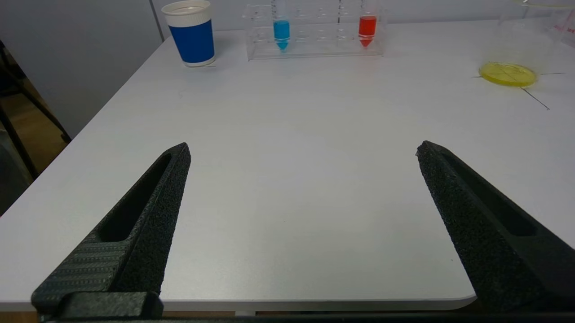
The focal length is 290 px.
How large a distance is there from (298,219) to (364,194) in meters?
0.068

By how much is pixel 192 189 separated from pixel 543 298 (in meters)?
0.272

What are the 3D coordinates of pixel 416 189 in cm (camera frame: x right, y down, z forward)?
(12.6, 2.9, 27.4)

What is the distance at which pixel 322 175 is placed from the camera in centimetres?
29.5

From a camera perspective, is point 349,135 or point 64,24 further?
point 64,24

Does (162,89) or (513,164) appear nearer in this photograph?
(513,164)

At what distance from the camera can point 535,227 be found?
0.075m

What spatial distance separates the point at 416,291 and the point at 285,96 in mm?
297

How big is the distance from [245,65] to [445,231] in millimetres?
402

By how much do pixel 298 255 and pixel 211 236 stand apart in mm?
76

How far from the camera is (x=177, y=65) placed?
520 millimetres

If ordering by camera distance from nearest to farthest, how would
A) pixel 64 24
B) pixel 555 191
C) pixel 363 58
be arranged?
pixel 555 191, pixel 363 58, pixel 64 24

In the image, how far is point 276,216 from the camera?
26.1 cm

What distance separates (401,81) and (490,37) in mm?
269

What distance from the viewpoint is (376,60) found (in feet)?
1.614

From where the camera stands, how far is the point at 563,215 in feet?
0.801

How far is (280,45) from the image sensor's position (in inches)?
20.27

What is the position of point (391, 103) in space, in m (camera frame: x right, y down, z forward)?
(0.143, -0.075, 0.387)

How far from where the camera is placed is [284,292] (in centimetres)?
21.0

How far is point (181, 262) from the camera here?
23.2cm

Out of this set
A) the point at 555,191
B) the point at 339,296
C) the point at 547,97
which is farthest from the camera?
the point at 547,97

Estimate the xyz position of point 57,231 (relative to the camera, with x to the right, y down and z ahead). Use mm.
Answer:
(-206, 66, 260)

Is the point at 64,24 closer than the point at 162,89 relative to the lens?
No
